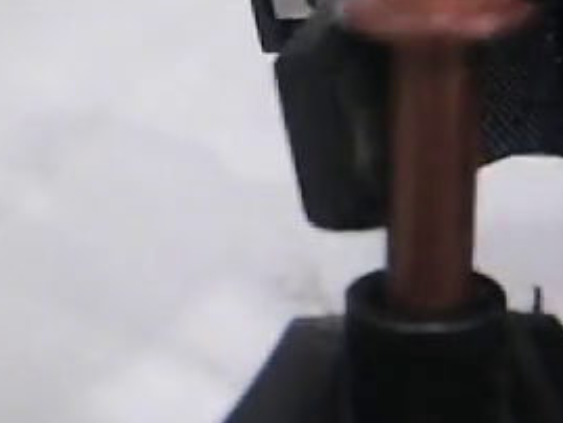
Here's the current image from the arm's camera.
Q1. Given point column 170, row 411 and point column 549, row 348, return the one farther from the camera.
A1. Point column 170, row 411.

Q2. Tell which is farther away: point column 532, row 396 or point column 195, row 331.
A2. Point column 195, row 331.

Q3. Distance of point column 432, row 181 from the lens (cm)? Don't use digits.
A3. Ten centimetres.

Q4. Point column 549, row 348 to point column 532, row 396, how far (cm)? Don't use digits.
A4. One centimetre.

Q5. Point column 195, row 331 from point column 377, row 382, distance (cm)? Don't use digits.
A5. Thirty-five centimetres.

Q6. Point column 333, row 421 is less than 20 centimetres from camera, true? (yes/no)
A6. Yes.

